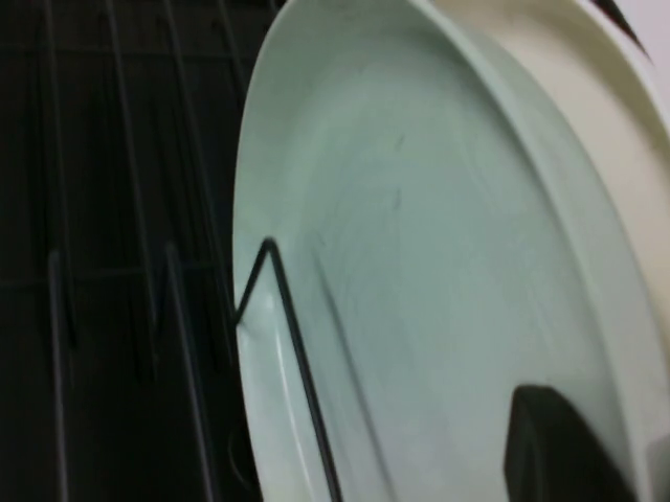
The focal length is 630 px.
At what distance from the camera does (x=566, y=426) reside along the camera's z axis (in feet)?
0.321

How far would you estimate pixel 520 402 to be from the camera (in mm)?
110

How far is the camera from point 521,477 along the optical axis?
0.351 ft

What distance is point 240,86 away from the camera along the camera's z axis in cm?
32.4

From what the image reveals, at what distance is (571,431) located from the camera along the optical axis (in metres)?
0.096

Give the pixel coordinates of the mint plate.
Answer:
(418, 272)

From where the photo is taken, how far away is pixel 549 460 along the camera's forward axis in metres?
0.089
